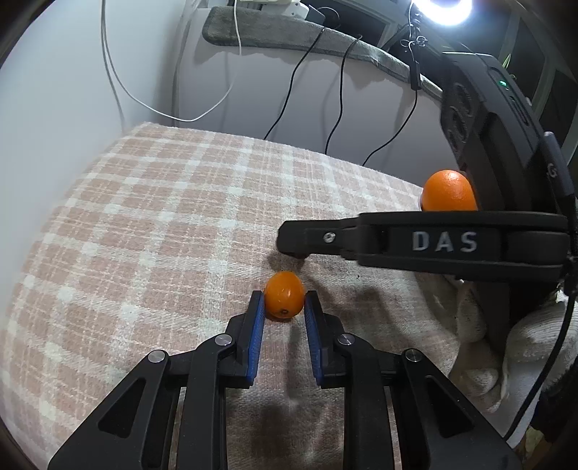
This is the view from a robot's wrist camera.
(1) Now determine: the surface at x=420, y=283 or the surface at x=95, y=268, which is farther from the camera?
Solution: surface at x=420, y=283
(2) What's the as-the-crow-flies distance from the surface at x=420, y=283 to the small orange fruit at x=284, y=295 in centimetres? Just the number.
Solution: 14.2
(3) distance from camera to the tabletop cloth at x=145, y=224 in centimetres? Just the number.
Solution: 13.9
